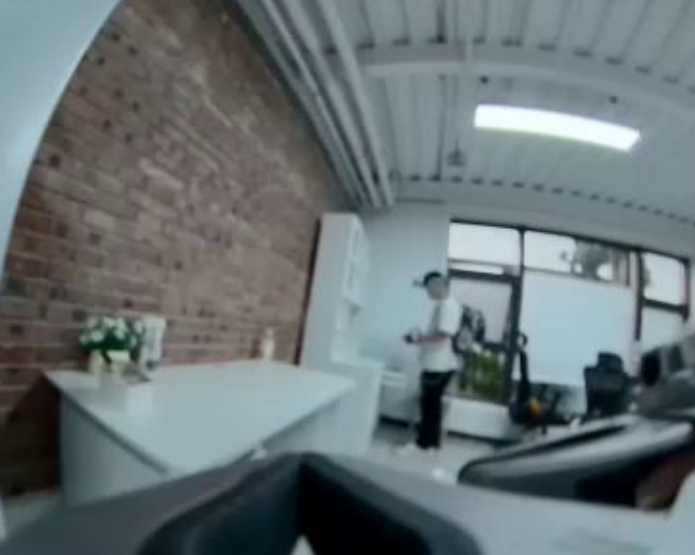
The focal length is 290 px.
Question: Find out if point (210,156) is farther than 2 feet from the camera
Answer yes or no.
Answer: yes

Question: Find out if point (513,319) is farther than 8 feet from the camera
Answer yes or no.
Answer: yes

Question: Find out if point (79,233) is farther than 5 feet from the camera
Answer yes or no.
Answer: no

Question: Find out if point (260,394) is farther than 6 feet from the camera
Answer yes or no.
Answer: no

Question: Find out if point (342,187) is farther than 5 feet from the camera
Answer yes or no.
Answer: yes

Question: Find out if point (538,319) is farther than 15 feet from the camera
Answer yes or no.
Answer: no

